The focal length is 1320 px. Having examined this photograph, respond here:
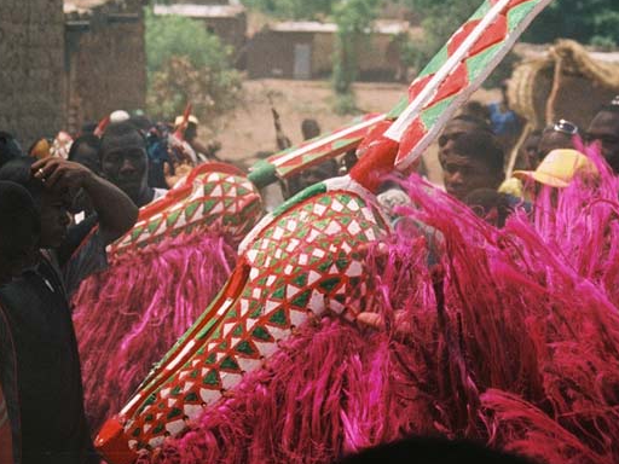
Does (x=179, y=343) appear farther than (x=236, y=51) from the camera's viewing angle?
No

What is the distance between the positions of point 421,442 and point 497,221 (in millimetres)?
3100

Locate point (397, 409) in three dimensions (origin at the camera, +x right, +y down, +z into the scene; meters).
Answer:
(0.17, 0.34, 2.52)

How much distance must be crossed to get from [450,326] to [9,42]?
1088cm

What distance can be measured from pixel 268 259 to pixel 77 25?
13.5 meters

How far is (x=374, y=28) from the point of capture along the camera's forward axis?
4517cm

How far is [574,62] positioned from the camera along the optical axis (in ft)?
42.4

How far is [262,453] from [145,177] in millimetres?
2959

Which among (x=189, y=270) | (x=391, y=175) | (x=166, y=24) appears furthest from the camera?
(x=166, y=24)

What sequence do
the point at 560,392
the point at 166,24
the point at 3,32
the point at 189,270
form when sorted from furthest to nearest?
1. the point at 166,24
2. the point at 3,32
3. the point at 189,270
4. the point at 560,392

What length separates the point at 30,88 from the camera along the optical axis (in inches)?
517

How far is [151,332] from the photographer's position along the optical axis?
407 cm

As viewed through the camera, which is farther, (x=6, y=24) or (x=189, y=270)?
(x=6, y=24)

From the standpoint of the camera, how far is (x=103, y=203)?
4209 millimetres

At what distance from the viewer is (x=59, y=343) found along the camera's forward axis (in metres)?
3.84

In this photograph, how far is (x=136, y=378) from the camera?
404 centimetres

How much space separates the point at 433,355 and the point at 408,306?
0.49 feet

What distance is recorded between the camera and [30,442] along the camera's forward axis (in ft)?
12.4

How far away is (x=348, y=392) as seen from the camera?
2610 millimetres

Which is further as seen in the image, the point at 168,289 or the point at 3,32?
the point at 3,32

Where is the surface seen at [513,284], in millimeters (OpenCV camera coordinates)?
(390, 101, 2517)

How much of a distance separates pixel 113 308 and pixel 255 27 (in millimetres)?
48534

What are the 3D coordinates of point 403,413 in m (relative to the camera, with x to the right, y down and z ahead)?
(0.18, 0.34, 2.50)
